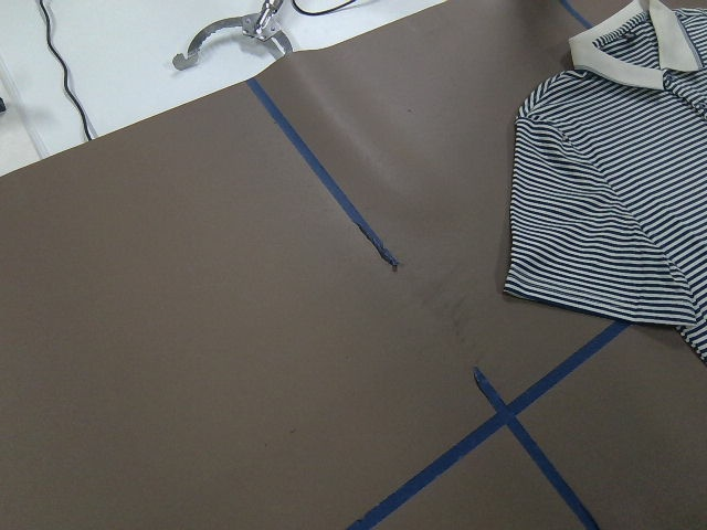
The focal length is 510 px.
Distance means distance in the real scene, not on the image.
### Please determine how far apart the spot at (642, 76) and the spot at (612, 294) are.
My estimate is 28.0 centimeters.

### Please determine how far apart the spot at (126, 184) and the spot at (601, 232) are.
My estimate is 43.5 centimeters.

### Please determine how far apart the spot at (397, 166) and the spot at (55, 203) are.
My estimate is 30.6 centimeters.

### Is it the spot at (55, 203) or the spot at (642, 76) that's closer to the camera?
the spot at (55, 203)

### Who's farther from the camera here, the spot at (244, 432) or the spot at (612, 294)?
The spot at (612, 294) is the more distant one.

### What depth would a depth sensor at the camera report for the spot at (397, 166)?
Roughly 49.5 centimeters.

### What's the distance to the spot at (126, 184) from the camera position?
Looks like 45.6 centimeters.

